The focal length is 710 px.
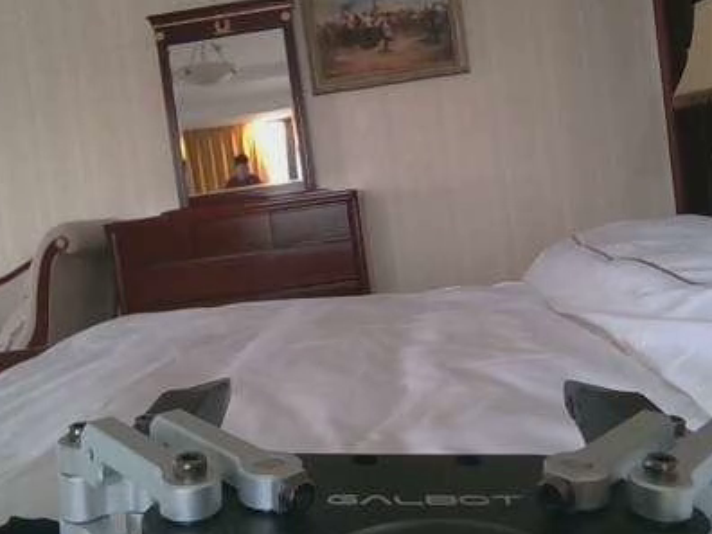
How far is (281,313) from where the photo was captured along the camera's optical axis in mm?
1471

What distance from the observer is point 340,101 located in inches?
139.50

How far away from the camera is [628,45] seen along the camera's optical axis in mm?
3427

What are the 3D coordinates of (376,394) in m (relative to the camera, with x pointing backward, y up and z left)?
(-0.818, -0.146, -0.024)

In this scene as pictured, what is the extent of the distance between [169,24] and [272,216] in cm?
117.5

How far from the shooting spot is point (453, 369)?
0.826 meters

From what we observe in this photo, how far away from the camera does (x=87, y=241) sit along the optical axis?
3094mm

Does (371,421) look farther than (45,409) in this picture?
No

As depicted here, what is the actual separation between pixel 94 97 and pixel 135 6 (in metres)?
0.518

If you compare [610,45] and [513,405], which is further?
[610,45]

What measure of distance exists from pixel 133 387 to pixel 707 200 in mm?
3092

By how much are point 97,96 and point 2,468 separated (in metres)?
3.222

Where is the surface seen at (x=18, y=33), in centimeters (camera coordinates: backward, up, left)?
(-360.0, 121.5, 174.9)

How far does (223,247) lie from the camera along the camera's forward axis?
3193 mm

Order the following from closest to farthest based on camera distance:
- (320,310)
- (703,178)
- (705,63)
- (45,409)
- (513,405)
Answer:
(513,405) < (45,409) < (320,310) < (705,63) < (703,178)

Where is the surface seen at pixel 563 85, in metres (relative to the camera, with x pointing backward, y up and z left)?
(-3.467, 0.911, -1.041)

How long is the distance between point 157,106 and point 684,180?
104.36 inches

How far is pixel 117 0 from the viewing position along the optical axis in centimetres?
355.6

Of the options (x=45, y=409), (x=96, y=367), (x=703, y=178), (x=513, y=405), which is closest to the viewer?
(x=513, y=405)

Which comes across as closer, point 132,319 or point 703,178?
point 132,319

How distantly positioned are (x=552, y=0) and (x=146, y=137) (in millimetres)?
2174

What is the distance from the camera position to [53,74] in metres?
3.614

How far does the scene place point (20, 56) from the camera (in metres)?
3.613
